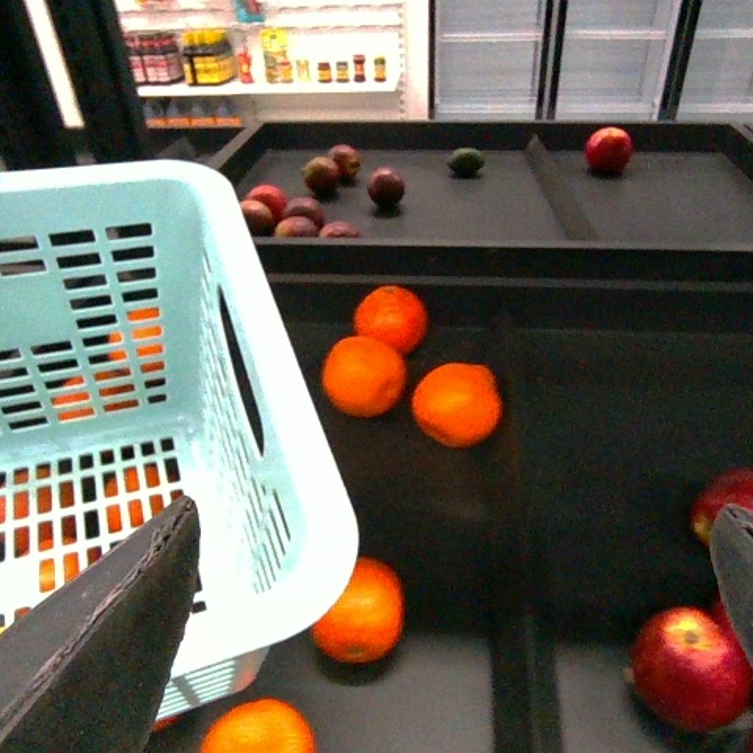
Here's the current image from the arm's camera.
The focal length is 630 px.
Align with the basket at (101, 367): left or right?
Left, judging by the image.
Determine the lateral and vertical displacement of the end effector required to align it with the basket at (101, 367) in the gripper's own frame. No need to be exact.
Move 0.21 metres to the left and 0.13 metres down.
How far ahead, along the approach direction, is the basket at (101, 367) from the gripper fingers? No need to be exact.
Looks like 0.29 metres.
